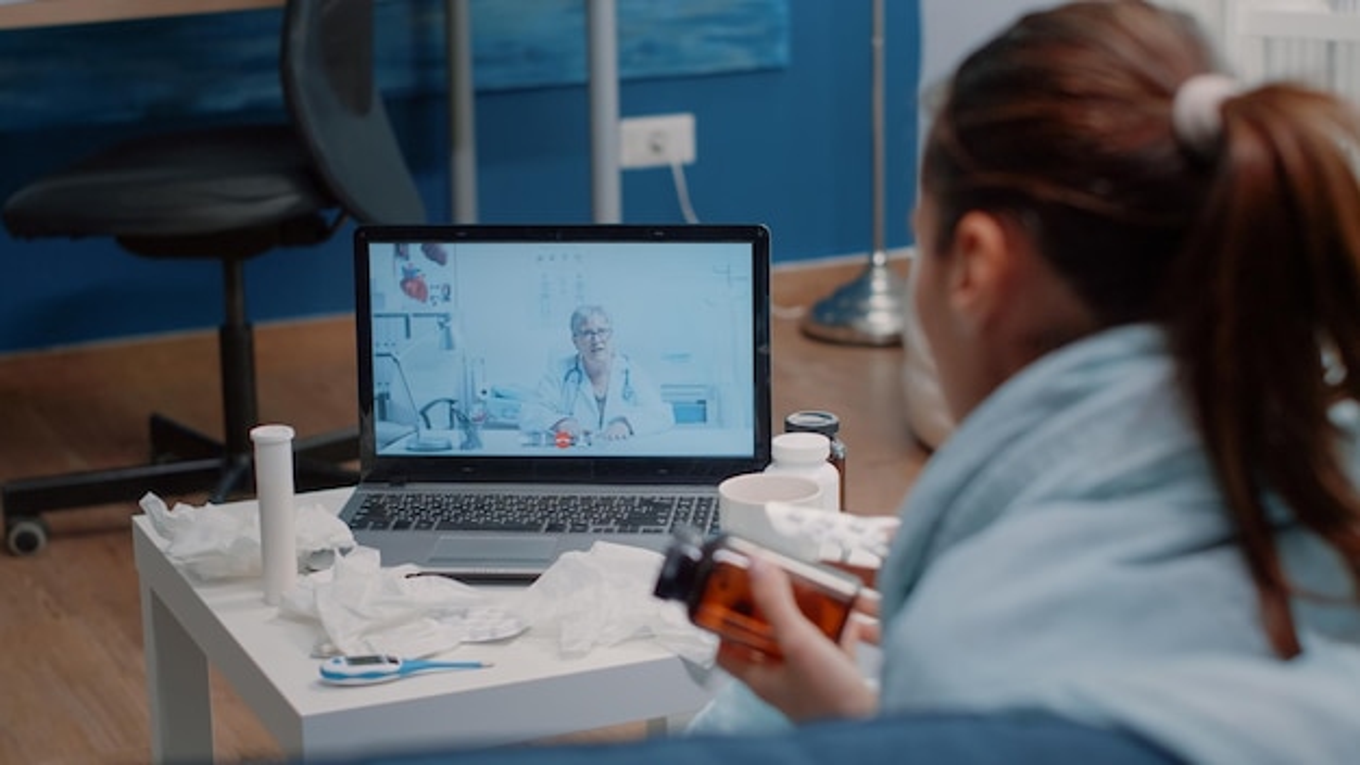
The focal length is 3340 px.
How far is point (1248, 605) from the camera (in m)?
1.85
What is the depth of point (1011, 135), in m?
2.04
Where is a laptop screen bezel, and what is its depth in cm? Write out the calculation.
Position in the image: (565, 463)
Endpoints: (361, 381), (770, 350)
Apparent size = √((770 − 361)² + (381 − 350)²) = 410 px
True size ≈ 35.5 cm
Depth = focal length × true size ÷ apparent size = 3340 × 35.5 ÷ 410 = 289.2 cm
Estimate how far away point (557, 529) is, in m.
2.78
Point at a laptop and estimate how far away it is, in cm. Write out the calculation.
Position in the image: (555, 390)
Endpoints: (363, 442), (767, 324)
Apparent size = √((767 − 363)² + (442 − 324)²) = 421 px
True size ≈ 36.3 cm
Depth = focal length × true size ÷ apparent size = 3340 × 36.3 ÷ 421 = 288.0 cm
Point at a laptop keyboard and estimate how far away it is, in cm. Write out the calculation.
Position in the image: (533, 511)
Endpoints: (355, 516), (715, 516)
Apparent size = 715 − 355 = 360 px
True size ≈ 30.4 cm
Depth = focal length × true size ÷ apparent size = 3340 × 30.4 ÷ 360 = 282.0 cm
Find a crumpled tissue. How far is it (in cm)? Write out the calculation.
Position in the image: (396, 609)
Endpoints: (283, 596), (524, 624)
Apparent size = √((524 − 283)² + (624 − 596)²) = 243 px
True size ≈ 18.7 cm
Depth = focal length × true size ÷ apparent size = 3340 × 18.7 ÷ 243 = 257.0 cm
